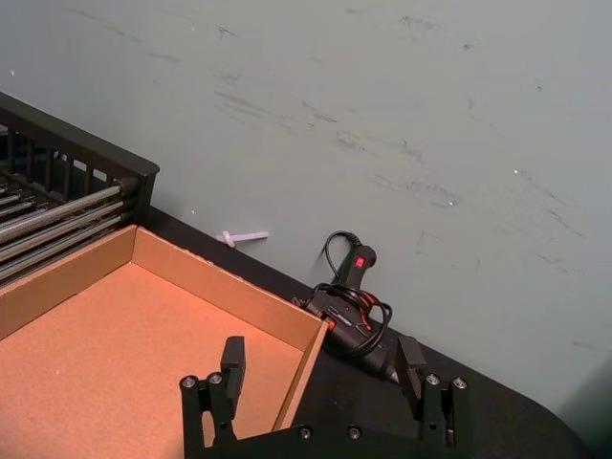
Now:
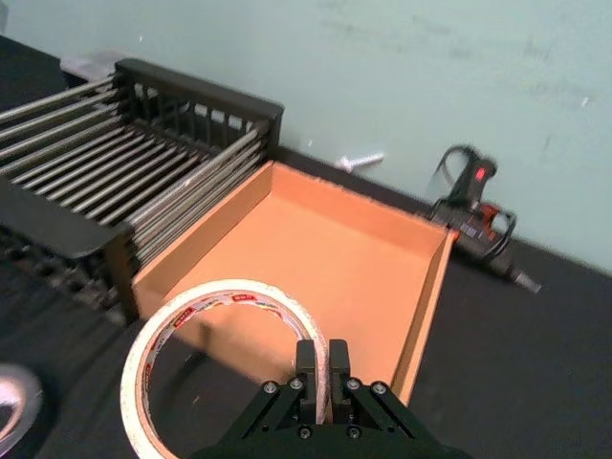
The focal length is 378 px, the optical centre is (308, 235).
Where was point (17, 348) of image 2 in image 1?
out of view
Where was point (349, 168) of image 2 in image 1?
[231, 243]
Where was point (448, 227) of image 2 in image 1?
[324, 316]
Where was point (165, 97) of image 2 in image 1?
[17, 135]
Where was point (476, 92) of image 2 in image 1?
[359, 182]
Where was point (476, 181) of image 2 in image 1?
[356, 269]
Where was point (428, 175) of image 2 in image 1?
[312, 258]
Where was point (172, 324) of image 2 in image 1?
out of view
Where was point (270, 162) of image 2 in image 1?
[132, 225]
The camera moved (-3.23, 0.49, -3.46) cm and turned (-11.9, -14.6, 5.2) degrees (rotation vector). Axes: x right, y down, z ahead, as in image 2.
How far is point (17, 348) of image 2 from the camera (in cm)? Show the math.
Match in image 1: out of view, so can't triangulate
Depth ≈ 25.6 cm
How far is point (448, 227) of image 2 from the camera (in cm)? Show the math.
Match in image 1: (324, 316)
Lens distortion: small
Without the rotation = (324, 316) rotated by (11.9, 14.6, -5.2) degrees = (426, 232)
Disparity in x = 426 − 448 = -22 px
Pixels from centre = 426 − 308 = 118 px
Depth = (focal length × move right − pixels from centre × move ahead) ÷ disparity = (378 × (-3.23) − 118 × (-3.46)) ÷ (-22) = (-1220.94 − (-408.28)) ÷ (-22) = -812.66 ÷ (-22) = 36.9 cm
